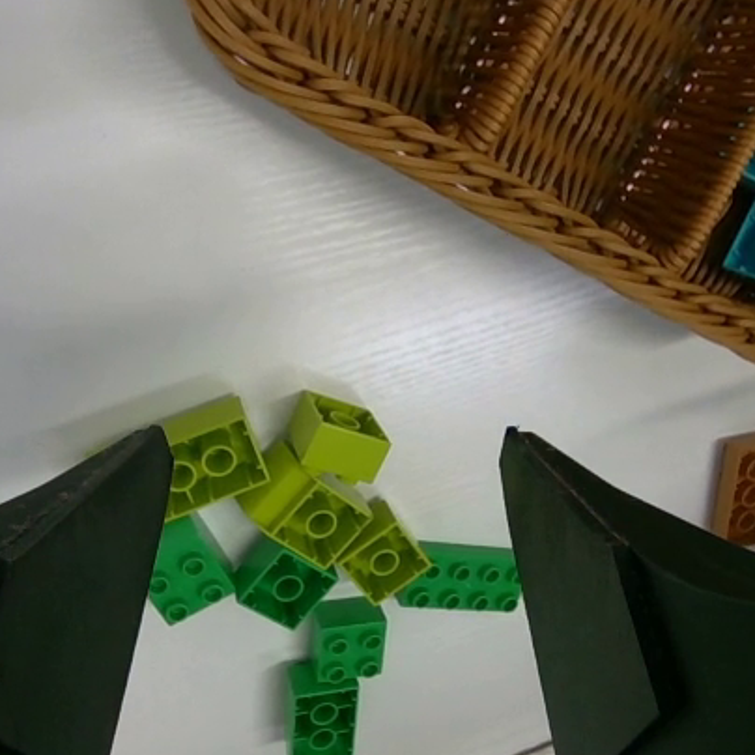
Q1. Tapping the wicker tray located at (572, 68) on its left edge sends it which way, toward the centre or away from the centre of the image?
A1. Away from the centre.

Q2. If a horizontal line sweeps up the photo from its bottom edge, which would it touch first, the green lego located at (335, 436) or the green brick located at (348, 625)?
A2. The green brick.

Q3. Sweeping upward from the bottom border of the picture, would the green brick located at (348, 625) be reached after the green lego located at (335, 436)?
A3. No.

